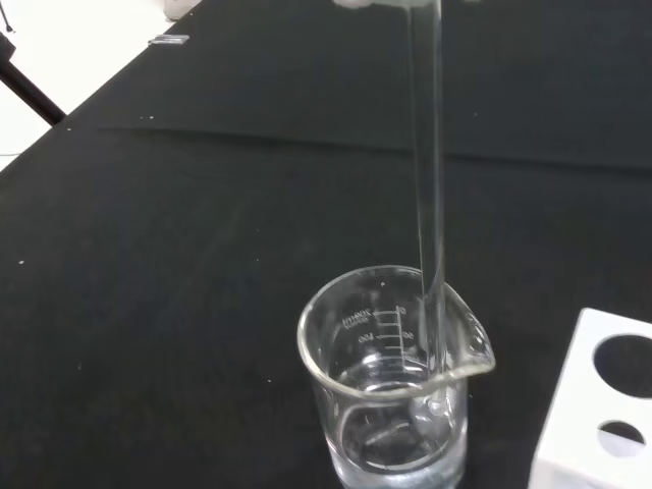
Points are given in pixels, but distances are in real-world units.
Query: How far apart, point to point, are the point at (485, 23) and the point at (31, 267)?
Result: 47.9 cm
Query: For this image, determine the depth of the point at (31, 267).
Result: 44.8 cm
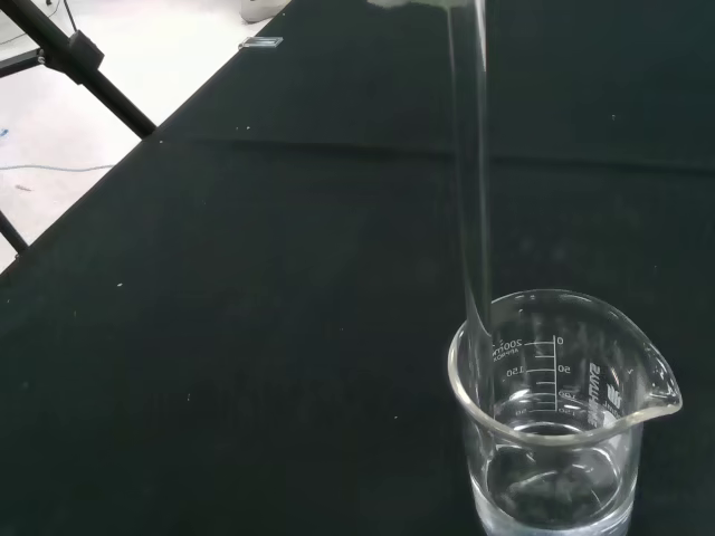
Query: How far apart, point to point, are the point at (152, 204) and the point at (139, 401)?
Result: 19.5 cm
Query: For this image, determine the depth of the point at (616, 101).
Result: 51.3 cm
